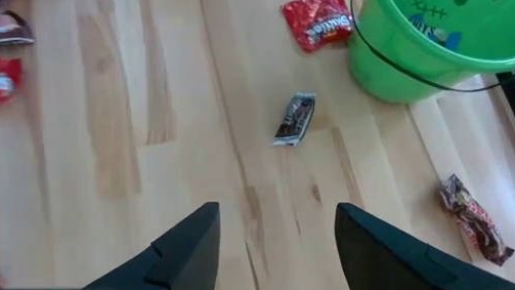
The sideways correction needed to align the end effector with the green bucket at x=452, y=34 is 20.8 centimetres to the right.
Projected onto the approach axis, the distance from the fingertips to the green bucket at x=452, y=34 comes to 30.2 centimetres.
Counting only the direction the gripper points, the small dark bar at x=294, y=118 is ahead of the jaw tips by 25.1 centimetres.
